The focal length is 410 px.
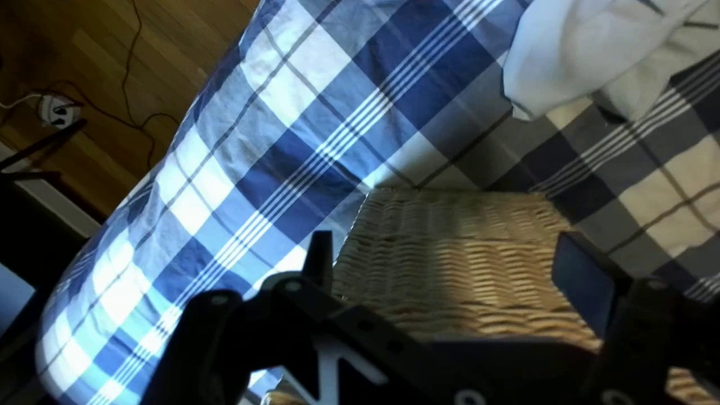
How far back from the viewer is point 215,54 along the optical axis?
1.348m

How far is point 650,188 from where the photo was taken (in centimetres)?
68.5

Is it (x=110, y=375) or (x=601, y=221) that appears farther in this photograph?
(x=110, y=375)

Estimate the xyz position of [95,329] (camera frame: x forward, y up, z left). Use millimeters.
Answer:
(958, -292, 617)

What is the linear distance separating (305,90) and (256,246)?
31.5 cm

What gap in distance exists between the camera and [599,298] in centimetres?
12.9

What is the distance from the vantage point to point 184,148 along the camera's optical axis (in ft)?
2.629

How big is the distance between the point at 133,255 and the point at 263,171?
0.379 metres

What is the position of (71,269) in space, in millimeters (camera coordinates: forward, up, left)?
(1030, -163, 724)

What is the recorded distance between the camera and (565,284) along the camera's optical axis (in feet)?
0.499

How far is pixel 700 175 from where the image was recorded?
2.181ft

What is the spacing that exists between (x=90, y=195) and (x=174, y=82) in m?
0.610

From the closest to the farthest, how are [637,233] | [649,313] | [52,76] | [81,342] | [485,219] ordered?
[649,313] → [485,219] → [637,233] → [81,342] → [52,76]

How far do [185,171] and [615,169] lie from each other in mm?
767

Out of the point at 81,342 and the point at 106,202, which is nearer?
the point at 81,342

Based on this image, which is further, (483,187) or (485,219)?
(483,187)

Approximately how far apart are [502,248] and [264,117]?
0.444m

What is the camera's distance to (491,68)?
2.071 ft

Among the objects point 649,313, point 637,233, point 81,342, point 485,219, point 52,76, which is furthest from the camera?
point 52,76

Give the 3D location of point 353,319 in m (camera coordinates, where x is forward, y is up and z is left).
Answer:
(0.094, -0.026, 0.002)

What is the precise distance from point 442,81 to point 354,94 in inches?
5.60

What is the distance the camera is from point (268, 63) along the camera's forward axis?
68.7 centimetres

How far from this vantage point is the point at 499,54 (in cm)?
62.1
